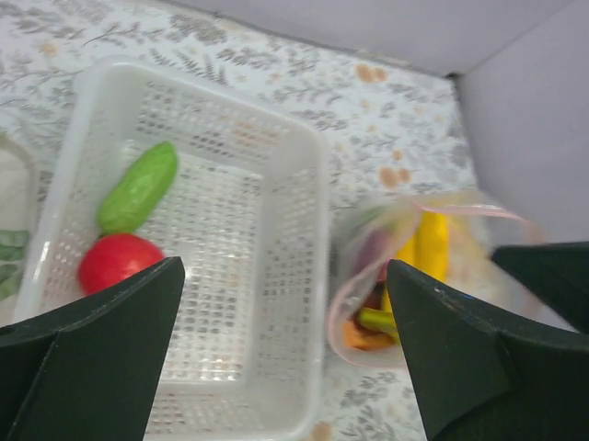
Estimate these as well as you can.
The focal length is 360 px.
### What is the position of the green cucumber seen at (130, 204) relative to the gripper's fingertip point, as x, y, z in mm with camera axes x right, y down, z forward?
(-159, -38, 217)

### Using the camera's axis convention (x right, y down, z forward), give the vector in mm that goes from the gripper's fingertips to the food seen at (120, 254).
(-149, 10, 174)

